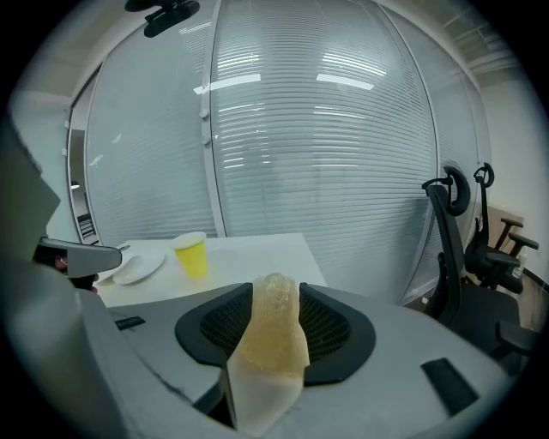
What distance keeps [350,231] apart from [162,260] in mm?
628

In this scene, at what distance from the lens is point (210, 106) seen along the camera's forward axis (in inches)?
12.92

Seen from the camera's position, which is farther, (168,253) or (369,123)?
(369,123)

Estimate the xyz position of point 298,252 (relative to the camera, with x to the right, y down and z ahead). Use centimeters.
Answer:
(5.3, 8.0, 29.3)

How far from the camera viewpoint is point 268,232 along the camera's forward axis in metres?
0.477

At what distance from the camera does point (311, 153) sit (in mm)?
391

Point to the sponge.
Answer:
(269, 343)

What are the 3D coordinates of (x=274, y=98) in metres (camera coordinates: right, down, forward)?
(-0.004, -0.395, 0.332)

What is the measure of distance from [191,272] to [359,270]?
0.671 m

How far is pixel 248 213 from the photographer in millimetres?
451

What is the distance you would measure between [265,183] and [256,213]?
0.110 meters

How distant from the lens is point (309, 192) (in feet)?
1.410

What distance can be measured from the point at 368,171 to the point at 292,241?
1.257 ft

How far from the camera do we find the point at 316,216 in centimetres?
45.6

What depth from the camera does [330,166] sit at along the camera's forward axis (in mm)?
403

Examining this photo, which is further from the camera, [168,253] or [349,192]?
[349,192]

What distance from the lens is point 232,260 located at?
0.918ft
